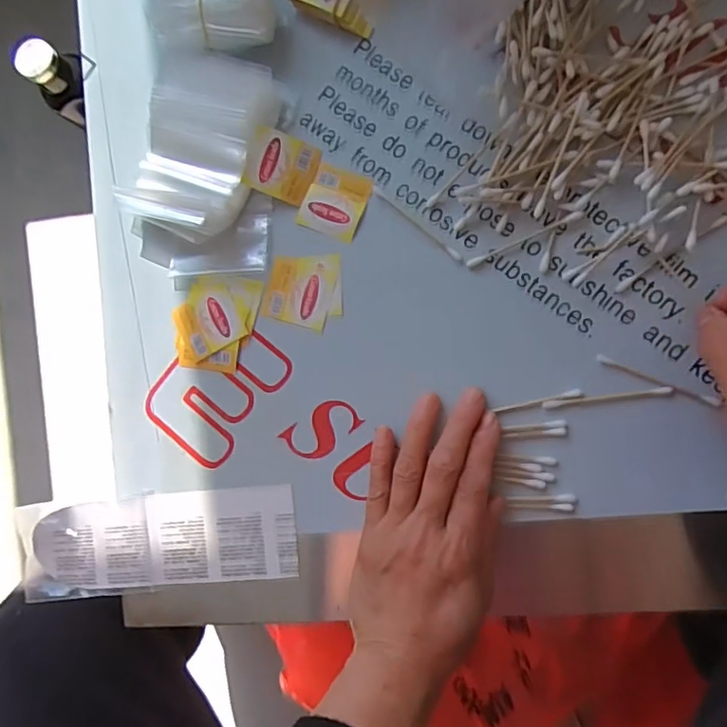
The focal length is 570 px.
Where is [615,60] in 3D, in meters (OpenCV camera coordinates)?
(0.146, -0.176, 0.332)

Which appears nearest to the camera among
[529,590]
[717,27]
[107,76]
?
[717,27]

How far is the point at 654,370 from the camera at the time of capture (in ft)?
1.089

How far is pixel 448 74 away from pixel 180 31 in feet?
0.571

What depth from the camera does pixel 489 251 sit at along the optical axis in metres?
0.350

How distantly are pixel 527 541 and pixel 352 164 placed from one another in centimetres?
56.7

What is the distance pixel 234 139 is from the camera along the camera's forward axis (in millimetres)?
367

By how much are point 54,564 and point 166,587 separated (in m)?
0.083

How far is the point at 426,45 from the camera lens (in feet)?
1.173

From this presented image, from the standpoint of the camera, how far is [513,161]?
0.339 metres

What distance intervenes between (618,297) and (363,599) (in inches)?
9.24

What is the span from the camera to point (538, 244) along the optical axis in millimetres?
345

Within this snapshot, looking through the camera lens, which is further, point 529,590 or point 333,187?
point 529,590

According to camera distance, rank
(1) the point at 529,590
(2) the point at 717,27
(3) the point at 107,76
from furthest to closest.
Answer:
1. (1) the point at 529,590
2. (3) the point at 107,76
3. (2) the point at 717,27

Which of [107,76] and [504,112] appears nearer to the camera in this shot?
[504,112]

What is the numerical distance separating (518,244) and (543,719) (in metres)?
0.524

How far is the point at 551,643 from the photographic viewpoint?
59.5 centimetres

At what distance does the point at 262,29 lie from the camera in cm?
36.1

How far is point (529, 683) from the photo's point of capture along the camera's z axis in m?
0.622

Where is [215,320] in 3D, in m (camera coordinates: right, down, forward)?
(-0.097, -0.028, 0.376)

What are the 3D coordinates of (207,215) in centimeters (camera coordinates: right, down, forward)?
(-9.6, -9.1, 35.4)

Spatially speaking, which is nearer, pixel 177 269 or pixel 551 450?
pixel 551 450

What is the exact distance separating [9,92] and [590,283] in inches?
40.01
